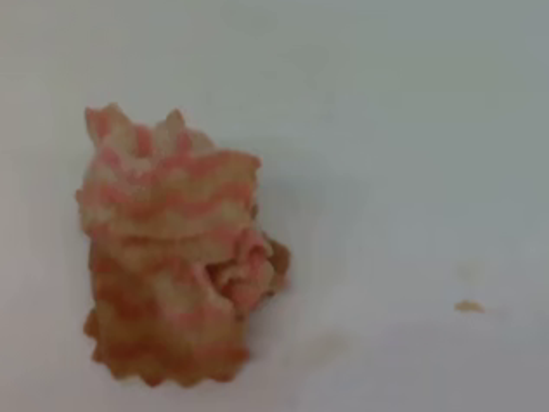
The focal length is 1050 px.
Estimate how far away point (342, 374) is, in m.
0.344
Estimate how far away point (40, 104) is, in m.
0.453
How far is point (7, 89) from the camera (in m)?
0.460
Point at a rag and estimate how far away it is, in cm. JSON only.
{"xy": [172, 244], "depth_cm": 34.5}
